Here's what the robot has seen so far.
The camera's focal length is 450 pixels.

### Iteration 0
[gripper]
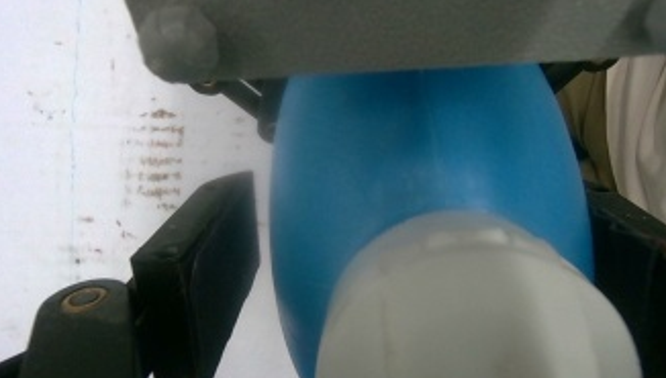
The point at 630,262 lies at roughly 7.5 centimetres from the camera.
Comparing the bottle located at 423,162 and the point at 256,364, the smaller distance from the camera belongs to the bottle located at 423,162.

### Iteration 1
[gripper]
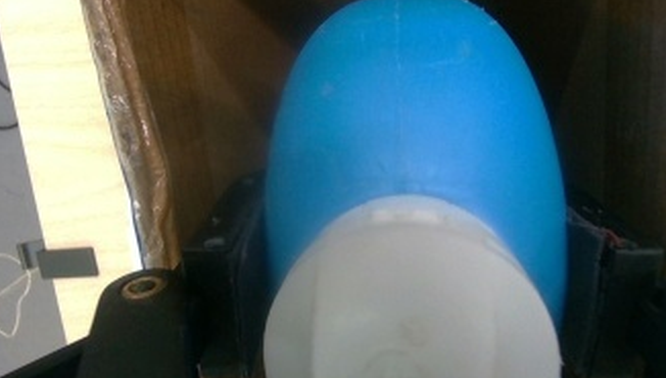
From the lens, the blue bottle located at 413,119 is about 7.1 centimetres away.
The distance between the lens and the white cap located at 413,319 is 5.4 centimetres.
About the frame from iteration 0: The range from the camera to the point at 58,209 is 32.8 centimetres.
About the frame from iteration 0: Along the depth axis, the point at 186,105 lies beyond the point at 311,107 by 23.6 centimetres.
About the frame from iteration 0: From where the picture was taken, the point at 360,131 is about 7.4 centimetres away.
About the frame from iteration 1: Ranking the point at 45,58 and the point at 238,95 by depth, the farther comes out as the point at 45,58.
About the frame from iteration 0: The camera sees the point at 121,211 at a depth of 32.8 centimetres.
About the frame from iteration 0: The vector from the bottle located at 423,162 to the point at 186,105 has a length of 27.8 centimetres.
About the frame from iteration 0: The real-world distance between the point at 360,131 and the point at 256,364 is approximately 30.8 centimetres.
